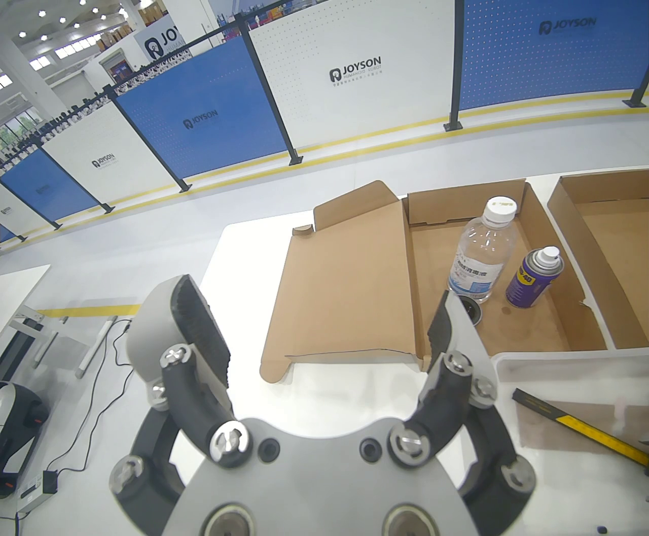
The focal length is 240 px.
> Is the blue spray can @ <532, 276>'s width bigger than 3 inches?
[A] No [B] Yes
[A] No
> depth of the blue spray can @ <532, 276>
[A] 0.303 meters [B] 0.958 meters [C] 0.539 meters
[A] 0.303 meters
